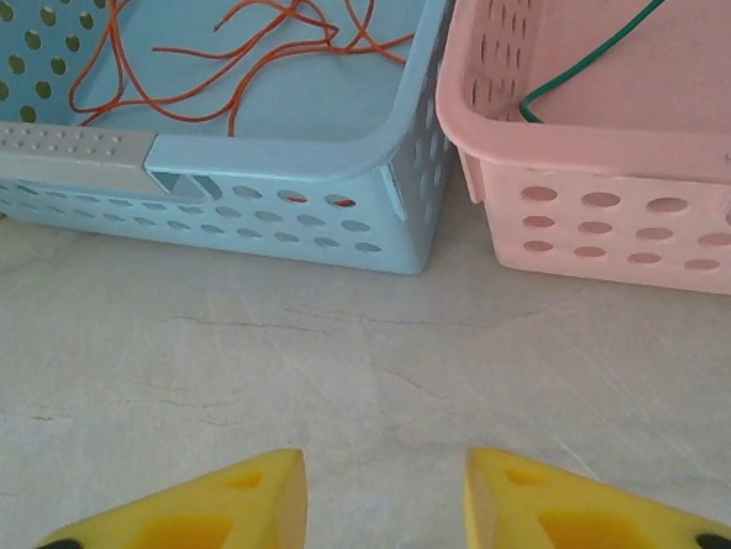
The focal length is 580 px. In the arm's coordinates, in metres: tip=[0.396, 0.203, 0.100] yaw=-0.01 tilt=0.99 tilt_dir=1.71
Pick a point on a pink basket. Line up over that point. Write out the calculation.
Pink basket: at (616, 224)
Spot straight below the gripper: (448, 526)
Gap right in the image ≈ 0.053 m
Gap up in the image ≈ 0.066 m
Image right, in the arm's axes = (cos(yaw), sin(yaw)) = (cos(-0.01), sin(-0.01)) = (1.000, -0.010)
Image up, in the arm's axes = (-sin(yaw), cos(yaw)) = (0.010, 1.000)
Move = gap right · image right + gap up · image up = 0.053 · (1.000, -0.010) + 0.066 · (0.010, 1.000) = (0.054, 0.065) m
Target = tip + move = (0.396, 0.203) + (0.054, 0.065) = (0.450, 0.268) m
Length of the move = √(0.054² + 0.065²) = 0.085 m
Already lined up (within 0.02 m)? 0.085 ≥ 0.02, so no
